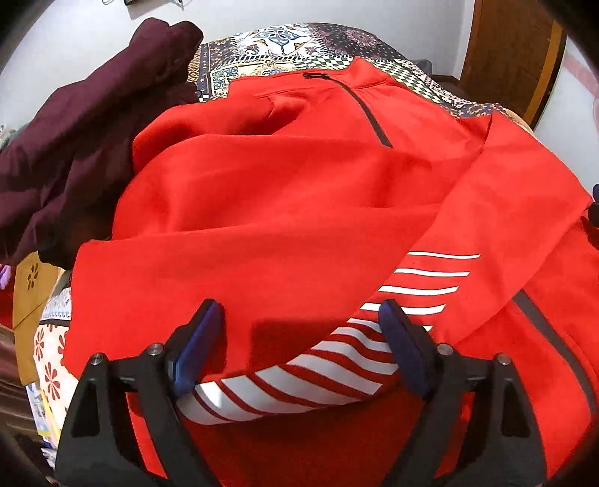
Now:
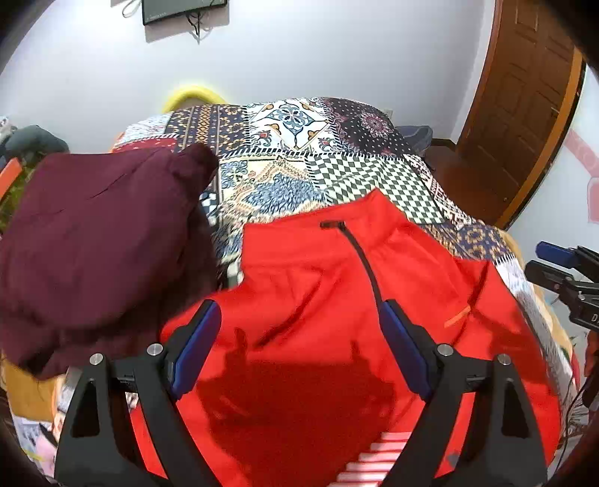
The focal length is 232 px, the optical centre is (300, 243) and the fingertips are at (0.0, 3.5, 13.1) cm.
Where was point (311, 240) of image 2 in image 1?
[294, 81]
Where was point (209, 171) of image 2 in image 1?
[193, 37]
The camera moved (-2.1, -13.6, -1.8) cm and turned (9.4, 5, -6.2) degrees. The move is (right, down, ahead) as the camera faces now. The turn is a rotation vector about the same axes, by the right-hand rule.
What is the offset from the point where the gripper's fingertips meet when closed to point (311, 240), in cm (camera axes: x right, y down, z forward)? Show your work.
Match in image 1: (294, 81)
Lens distortion: too large to triangulate
Depth ≈ 25.0 cm
Right of the camera = (x - centre x) · depth / focal length = (311 - 300) · 25.0 / 232 = 1.2 cm
Down from the camera = (y - centre y) · depth / focal length = (240 - 243) · 25.0 / 232 = -0.3 cm
Offset = (right, down, depth) - fingertips = (1.2, -0.3, 25.0) - (0.0, 3.5, 13.1) = (1.2, -3.8, 11.9) cm
Between the fingers? no
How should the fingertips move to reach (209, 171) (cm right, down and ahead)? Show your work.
Match in image 1: (193, 37)
Lens distortion: too large to triangulate
Depth ≈ 19.7 cm
Right of the camera ≈ -8.5 cm
Down from the camera ≈ -6.7 cm
Offset = (right, down, depth) - fingertips = (-8.5, -6.7, 19.7) - (0.0, 3.5, 13.1) = (-8.5, -10.2, 6.6) cm
Between the fingers? no
